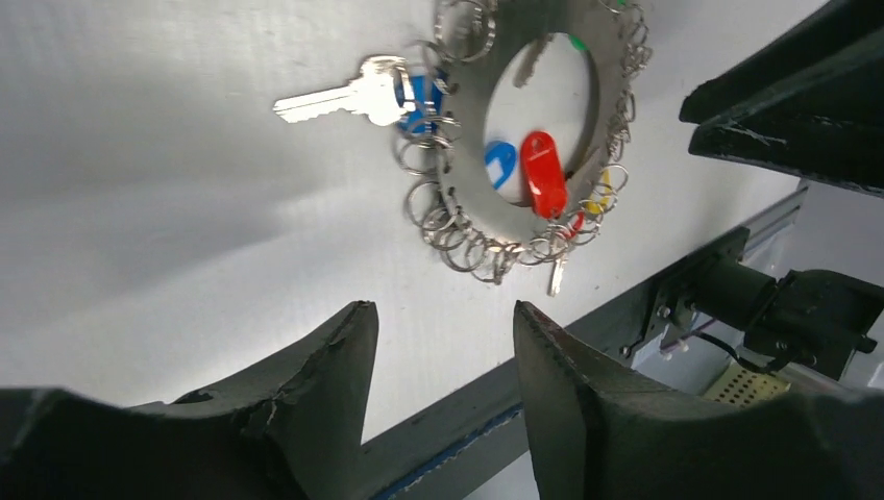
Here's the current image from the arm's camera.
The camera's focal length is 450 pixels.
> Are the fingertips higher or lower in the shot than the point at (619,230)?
lower
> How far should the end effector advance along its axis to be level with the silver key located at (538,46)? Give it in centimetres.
14.1 cm
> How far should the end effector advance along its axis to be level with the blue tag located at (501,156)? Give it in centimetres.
10.7 cm
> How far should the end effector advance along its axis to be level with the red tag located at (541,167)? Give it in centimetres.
11.6 cm
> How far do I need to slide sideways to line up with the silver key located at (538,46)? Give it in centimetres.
right by 4.5 cm
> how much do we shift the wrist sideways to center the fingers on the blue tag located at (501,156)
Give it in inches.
right by 1.1 in
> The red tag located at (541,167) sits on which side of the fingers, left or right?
right
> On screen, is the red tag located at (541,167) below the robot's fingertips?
no
